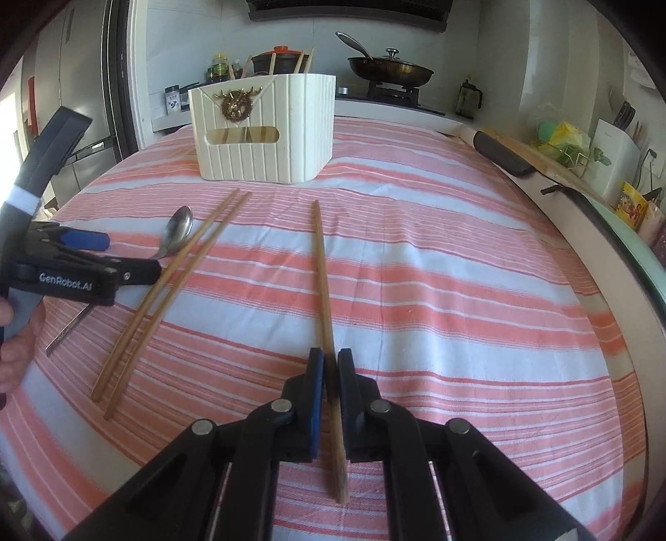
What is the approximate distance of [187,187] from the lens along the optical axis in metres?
0.265

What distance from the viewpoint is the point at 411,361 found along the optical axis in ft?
0.416

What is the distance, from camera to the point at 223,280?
162 millimetres

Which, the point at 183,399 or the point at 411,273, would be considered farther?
the point at 411,273

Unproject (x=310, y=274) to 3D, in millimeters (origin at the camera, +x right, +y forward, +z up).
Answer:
(-12, 170, 9)

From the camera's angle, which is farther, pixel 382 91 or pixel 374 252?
pixel 382 91

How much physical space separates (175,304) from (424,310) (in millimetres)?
159

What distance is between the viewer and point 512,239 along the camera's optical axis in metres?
0.218

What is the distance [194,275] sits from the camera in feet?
0.537

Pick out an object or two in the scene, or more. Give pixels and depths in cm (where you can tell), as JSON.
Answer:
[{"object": "dark tray", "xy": [504, 158], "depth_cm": 36.0}, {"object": "pan", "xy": [389, 69]}, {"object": "single chopstick", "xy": [323, 266], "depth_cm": 17.4}, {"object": "pink-and-white striped cloth", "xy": [458, 271], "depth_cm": 17.8}]

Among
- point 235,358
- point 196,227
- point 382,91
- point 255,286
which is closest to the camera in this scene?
point 235,358

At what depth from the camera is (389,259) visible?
18.3cm

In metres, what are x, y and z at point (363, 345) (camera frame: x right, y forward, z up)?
(0.019, 0.135, -0.031)

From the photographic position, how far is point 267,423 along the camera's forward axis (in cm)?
6.6

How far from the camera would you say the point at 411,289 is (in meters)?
0.162

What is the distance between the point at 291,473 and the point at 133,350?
114 mm

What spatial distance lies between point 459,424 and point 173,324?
0.504 ft

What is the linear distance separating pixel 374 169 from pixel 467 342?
0.249m
